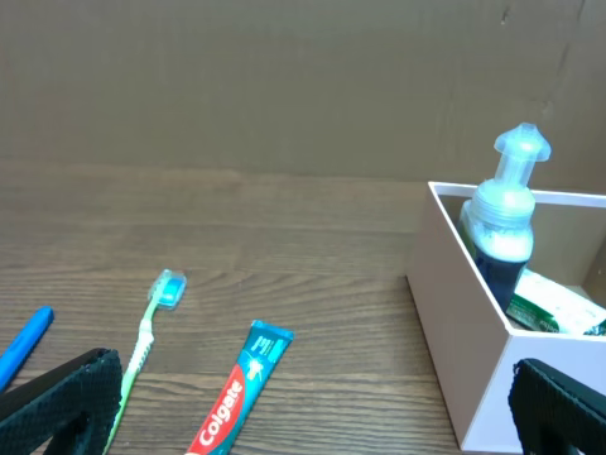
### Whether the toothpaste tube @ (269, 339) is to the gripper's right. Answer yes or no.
no

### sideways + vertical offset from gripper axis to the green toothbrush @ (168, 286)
left 12.8 centimeters; down 13.1 centimeters

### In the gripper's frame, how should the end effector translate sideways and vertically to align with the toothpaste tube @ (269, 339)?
left 3.4 centimeters; down 14.3 centimeters

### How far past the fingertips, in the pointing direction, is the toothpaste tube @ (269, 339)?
17.5 centimeters

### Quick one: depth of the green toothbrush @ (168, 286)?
35.8 centimeters

